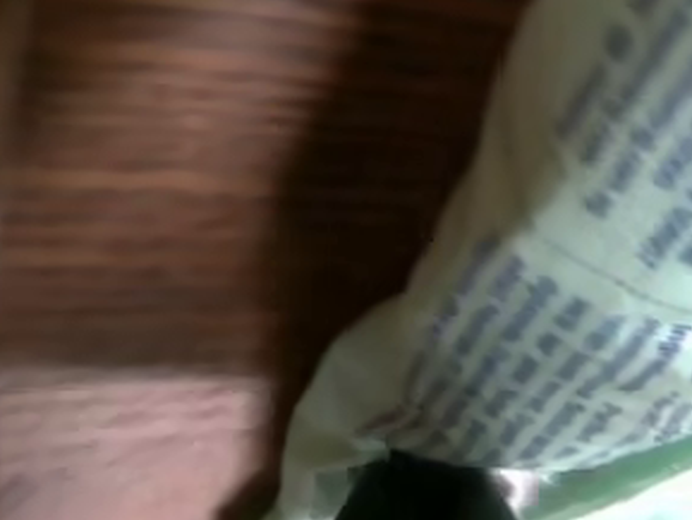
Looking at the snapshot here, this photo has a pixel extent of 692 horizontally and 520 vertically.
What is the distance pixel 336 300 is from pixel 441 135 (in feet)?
0.080

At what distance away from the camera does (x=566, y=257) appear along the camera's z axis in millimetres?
63

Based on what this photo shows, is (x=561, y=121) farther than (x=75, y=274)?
No

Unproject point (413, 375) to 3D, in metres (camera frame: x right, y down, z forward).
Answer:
(0.007, 0.012, 0.085)

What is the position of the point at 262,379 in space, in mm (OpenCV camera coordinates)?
(-10, 15, 101)

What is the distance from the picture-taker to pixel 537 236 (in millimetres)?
63

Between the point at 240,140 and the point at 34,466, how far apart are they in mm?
48

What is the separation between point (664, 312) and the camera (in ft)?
0.206

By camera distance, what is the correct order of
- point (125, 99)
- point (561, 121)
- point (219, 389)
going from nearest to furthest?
1. point (561, 121)
2. point (125, 99)
3. point (219, 389)

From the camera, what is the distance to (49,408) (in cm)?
9.4

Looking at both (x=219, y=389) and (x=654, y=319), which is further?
(x=219, y=389)

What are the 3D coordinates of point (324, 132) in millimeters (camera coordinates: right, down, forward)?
(-2, -14, 85)

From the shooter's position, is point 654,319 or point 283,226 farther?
point 283,226

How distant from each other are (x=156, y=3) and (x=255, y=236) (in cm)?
2.8

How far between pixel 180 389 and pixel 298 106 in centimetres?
3.8

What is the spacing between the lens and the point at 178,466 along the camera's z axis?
10.5 centimetres

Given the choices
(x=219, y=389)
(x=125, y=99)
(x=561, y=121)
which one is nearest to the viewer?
(x=561, y=121)

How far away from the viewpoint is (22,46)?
0.238ft

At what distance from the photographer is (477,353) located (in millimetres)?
76

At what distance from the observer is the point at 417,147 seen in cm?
9.0

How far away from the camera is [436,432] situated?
0.086 m

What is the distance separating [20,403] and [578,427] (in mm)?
62

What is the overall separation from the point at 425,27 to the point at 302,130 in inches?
0.68
